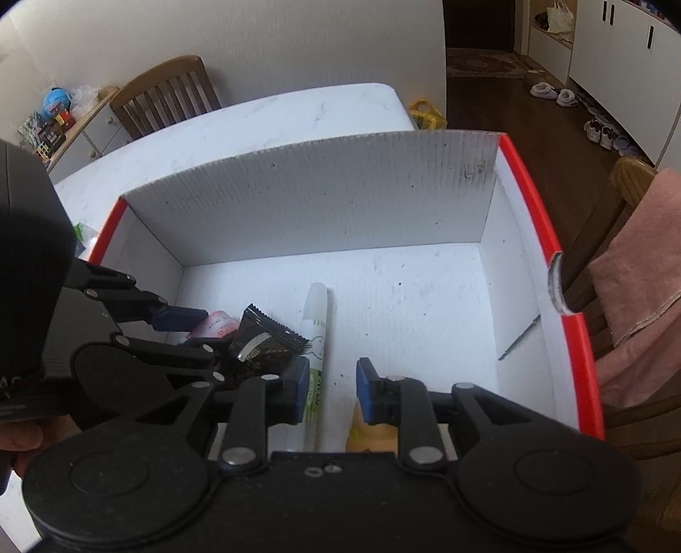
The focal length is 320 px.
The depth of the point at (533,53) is 163.1 centimetres.
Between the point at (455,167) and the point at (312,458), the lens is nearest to the point at (312,458).
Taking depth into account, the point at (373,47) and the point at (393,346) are 111.5 centimetres apart.
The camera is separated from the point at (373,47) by 86.9 centimetres.
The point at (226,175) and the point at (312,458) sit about 18.5 centimetres from each other.
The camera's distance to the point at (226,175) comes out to 19.0 centimetres.
